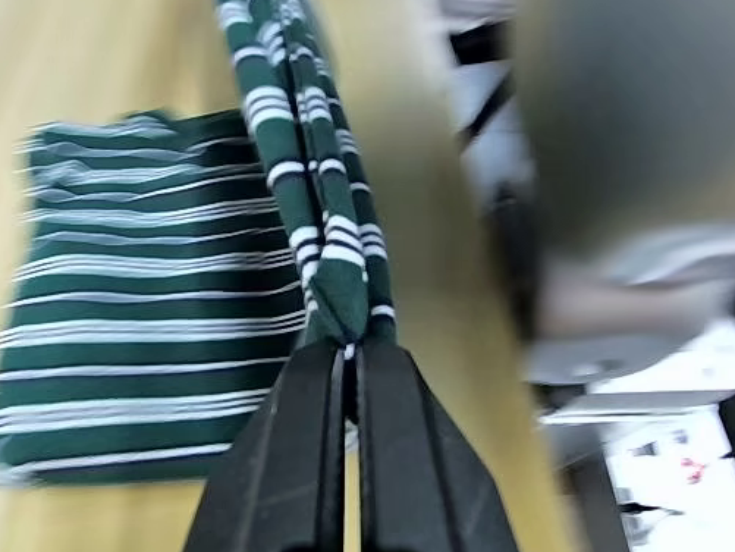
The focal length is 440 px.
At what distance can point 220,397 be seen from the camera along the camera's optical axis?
17.3 cm

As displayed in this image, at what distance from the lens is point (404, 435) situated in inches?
2.50

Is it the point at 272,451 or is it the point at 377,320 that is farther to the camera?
the point at 377,320

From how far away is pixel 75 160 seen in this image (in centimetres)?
24.4

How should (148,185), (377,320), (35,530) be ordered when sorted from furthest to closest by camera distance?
(148,185) > (35,530) > (377,320)

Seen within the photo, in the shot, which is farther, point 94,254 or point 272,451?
point 94,254

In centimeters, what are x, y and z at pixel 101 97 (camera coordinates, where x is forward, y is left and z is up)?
(30.1, 18.2, 12.2)

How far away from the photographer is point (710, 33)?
0.108m

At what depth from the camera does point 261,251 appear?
20.9cm

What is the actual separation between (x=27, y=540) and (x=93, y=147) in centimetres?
19.9

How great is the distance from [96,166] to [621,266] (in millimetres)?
254

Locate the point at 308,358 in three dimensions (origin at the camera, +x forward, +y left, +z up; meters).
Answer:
(0.081, 0.011, -0.015)

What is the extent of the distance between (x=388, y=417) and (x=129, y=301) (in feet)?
0.558

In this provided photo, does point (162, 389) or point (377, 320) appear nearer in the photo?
point (377, 320)

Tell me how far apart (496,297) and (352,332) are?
14.5cm

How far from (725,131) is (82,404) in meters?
0.220

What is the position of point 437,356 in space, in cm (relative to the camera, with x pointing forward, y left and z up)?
(20.2, -3.2, -3.6)

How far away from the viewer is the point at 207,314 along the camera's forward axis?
19.1 cm

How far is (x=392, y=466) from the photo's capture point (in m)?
0.059

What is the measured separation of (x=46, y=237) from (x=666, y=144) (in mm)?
266

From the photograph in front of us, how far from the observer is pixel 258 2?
0.148 m

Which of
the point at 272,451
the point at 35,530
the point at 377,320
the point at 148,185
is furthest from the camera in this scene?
the point at 148,185

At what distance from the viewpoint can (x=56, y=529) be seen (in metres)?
0.164
